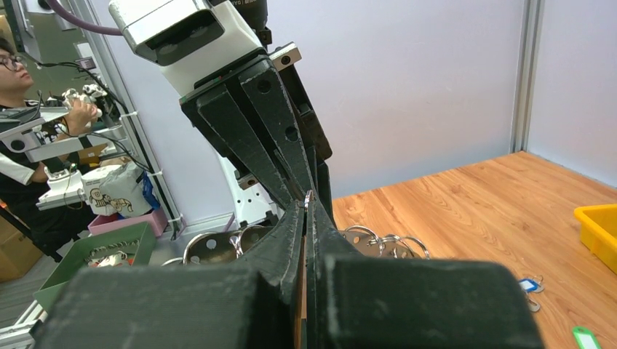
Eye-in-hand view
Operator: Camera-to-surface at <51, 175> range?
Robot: 1.205 meters
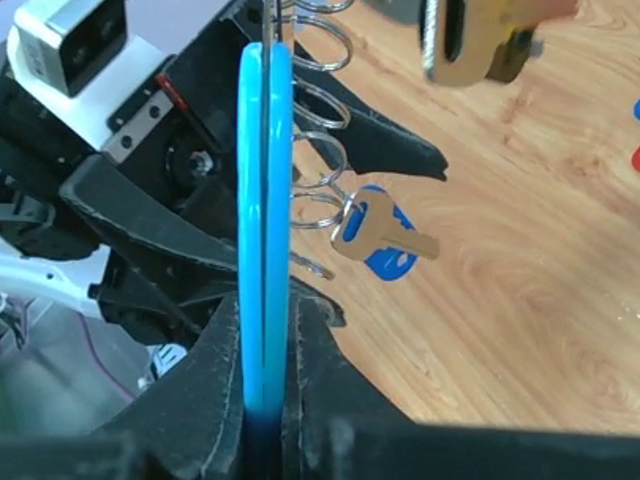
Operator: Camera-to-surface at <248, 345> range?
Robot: 0.094 meters
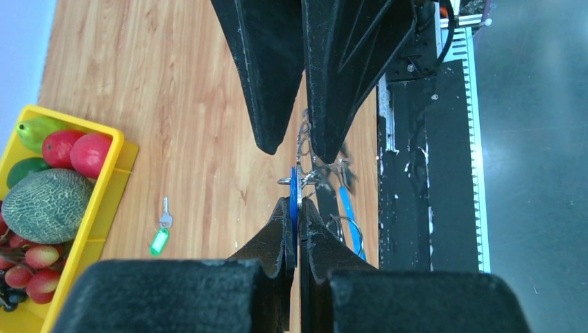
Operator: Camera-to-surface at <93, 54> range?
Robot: 0.618 meters
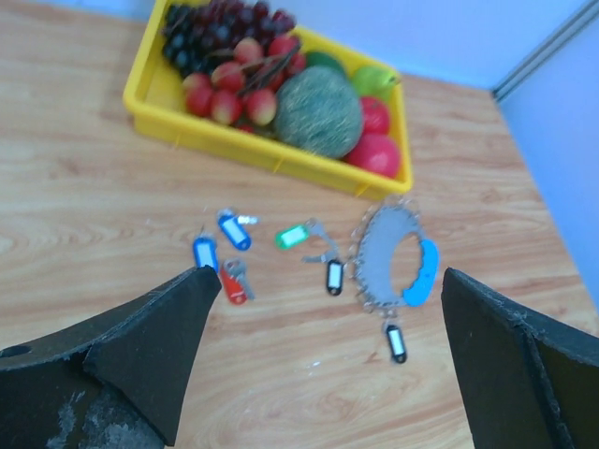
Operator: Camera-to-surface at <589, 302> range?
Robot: 0.699 meters
